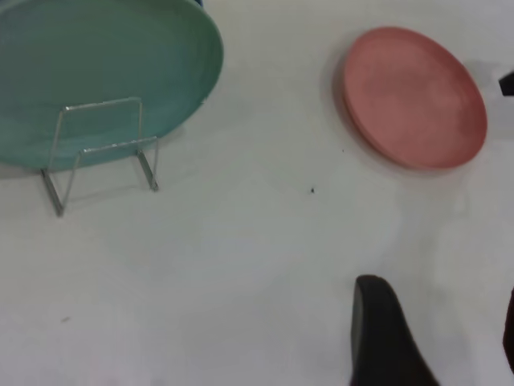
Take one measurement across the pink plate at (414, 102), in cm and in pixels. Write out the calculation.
True size ≈ 15.5 cm
Opposite edges: (354, 42), (471, 159)
Apparent size = √((471 − 354)² + (159 − 42)²) = 165 px
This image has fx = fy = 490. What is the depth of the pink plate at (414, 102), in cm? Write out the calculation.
Depth = focal length × true size / apparent size = 490 × 15.5 / 165 = 46.0 cm
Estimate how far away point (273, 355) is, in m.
0.343
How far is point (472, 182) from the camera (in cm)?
46.6
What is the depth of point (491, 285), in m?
0.425
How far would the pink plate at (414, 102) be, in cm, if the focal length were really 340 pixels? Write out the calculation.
Depth = focal length × true size / apparent size = 340 × 15.5 / 165 = 31.9 cm
